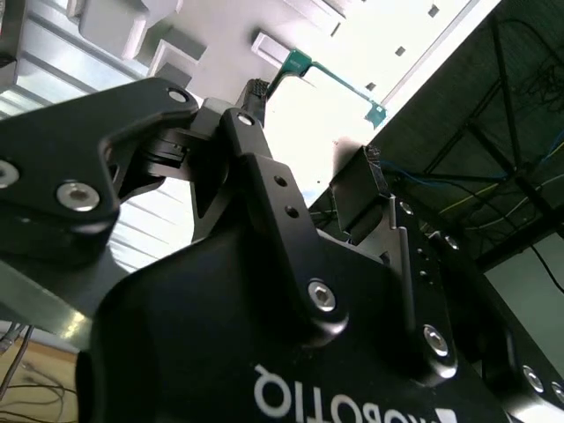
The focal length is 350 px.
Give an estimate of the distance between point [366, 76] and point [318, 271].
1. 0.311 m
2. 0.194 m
1.
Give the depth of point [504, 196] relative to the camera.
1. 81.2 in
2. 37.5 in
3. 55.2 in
3.
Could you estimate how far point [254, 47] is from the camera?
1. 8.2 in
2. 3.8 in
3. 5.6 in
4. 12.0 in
4.
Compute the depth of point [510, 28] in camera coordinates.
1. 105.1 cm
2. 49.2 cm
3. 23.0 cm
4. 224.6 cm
1.
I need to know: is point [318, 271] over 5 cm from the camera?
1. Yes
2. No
1.
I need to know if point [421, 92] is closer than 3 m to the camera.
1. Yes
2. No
1.
